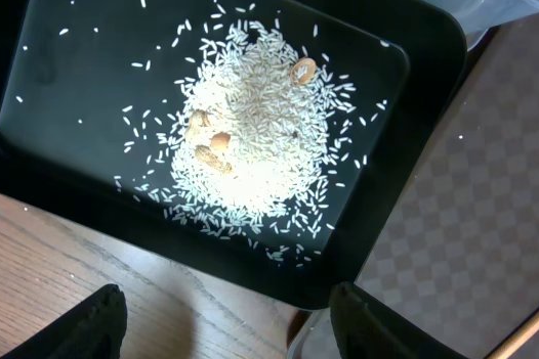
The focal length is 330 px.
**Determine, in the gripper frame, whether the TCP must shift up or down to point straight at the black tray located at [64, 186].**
down

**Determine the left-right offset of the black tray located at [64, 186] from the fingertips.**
left 11.2 cm

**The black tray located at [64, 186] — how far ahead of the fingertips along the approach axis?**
13.6 cm

